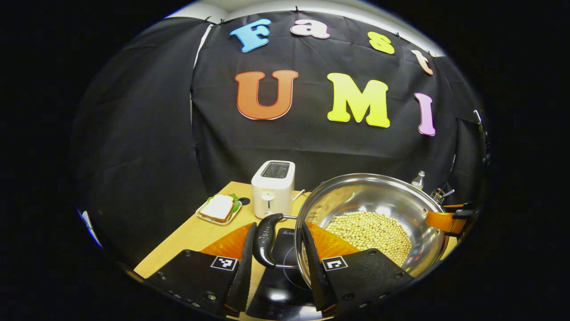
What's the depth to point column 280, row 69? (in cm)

55.0

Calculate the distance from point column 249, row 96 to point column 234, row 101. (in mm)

83

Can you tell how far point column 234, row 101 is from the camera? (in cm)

61.2

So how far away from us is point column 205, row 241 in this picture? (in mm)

306

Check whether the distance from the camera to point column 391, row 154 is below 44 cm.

no

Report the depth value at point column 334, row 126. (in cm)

62.4

